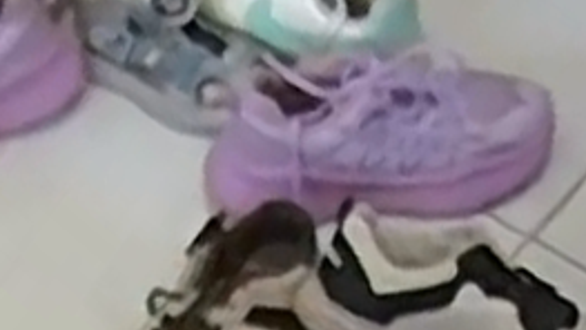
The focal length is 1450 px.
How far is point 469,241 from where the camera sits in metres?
0.91

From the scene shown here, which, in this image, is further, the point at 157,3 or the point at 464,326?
the point at 157,3

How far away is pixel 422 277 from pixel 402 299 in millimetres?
19

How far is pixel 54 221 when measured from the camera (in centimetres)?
112.0

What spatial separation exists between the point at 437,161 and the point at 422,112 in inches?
1.44

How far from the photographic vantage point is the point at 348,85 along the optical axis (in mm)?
1030

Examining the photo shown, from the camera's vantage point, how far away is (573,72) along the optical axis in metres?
1.18

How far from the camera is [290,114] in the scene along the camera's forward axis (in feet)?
3.37

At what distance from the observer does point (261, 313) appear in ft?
3.05

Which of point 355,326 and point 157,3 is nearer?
point 355,326

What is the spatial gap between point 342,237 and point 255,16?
258 mm

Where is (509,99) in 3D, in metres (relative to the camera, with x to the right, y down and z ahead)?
(0.158, -0.048, 1.065)

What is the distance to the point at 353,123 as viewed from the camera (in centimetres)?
102.7

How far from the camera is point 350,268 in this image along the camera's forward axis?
89.7cm

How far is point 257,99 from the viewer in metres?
0.99

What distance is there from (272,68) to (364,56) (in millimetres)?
67

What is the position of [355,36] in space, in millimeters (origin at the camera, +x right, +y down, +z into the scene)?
(46, -93, 1056)

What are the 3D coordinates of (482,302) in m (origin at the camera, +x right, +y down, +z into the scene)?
(0.114, 0.082, 0.884)

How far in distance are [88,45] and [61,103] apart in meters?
0.06

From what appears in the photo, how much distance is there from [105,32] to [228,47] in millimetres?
97
